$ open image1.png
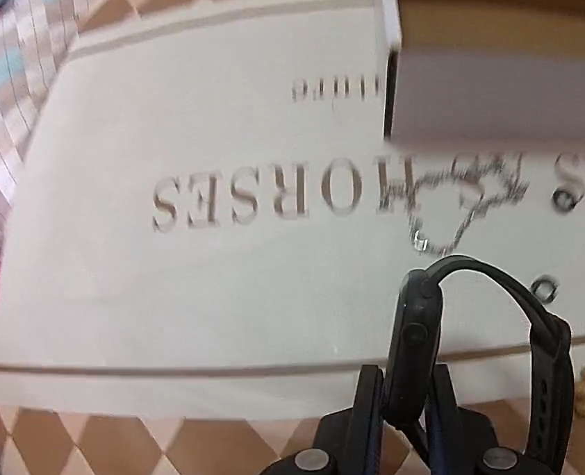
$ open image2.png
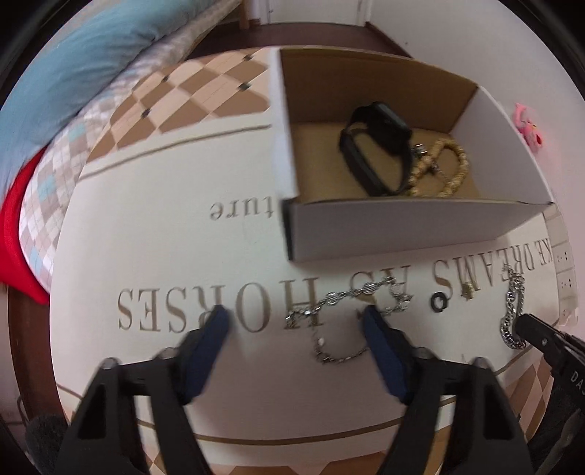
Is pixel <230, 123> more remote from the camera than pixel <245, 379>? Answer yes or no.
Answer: yes
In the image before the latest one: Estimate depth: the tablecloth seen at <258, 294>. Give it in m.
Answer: Looks like 0.203 metres.
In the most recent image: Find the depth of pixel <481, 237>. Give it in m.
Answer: I'd say 0.123 metres.
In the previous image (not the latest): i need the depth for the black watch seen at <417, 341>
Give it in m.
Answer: It's about 0.097 metres away.
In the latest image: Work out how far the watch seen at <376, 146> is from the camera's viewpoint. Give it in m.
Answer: About 0.157 metres from the camera.
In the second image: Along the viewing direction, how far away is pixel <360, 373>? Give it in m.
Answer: Somewhere near 0.111 metres.
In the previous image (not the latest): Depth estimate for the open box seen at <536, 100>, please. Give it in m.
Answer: Around 0.167 metres.
